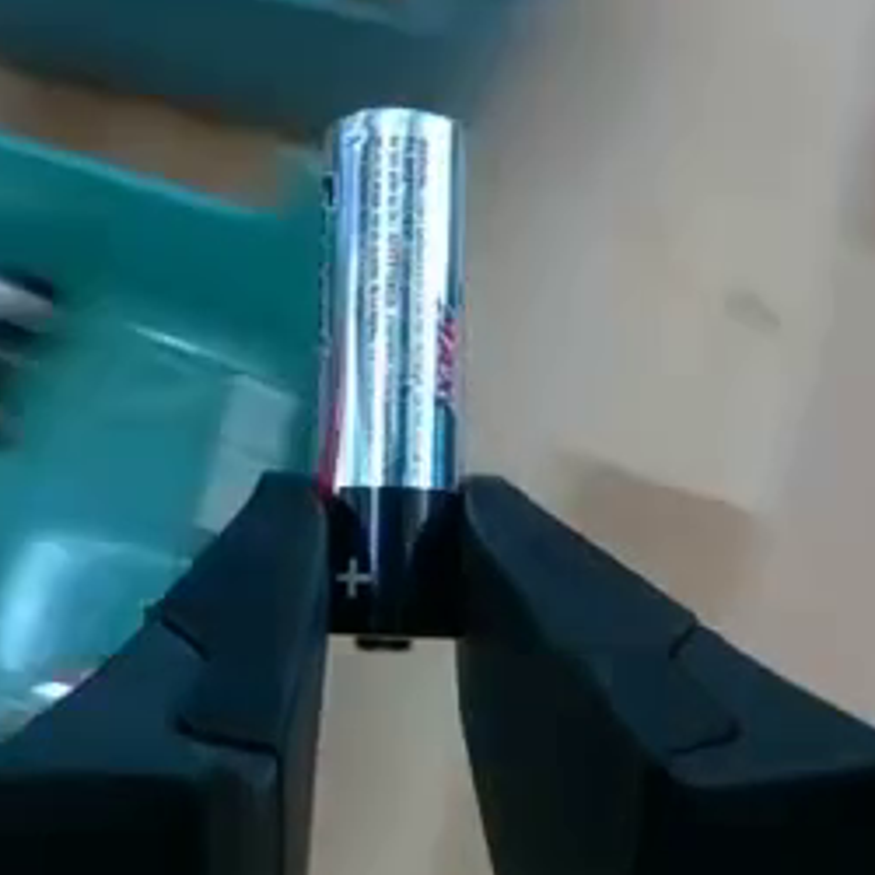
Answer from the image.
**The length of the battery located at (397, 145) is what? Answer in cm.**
Around 4.8 cm.

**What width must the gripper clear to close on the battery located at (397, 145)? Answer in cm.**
Around 1.2 cm.

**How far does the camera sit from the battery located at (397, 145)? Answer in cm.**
Around 10.4 cm.

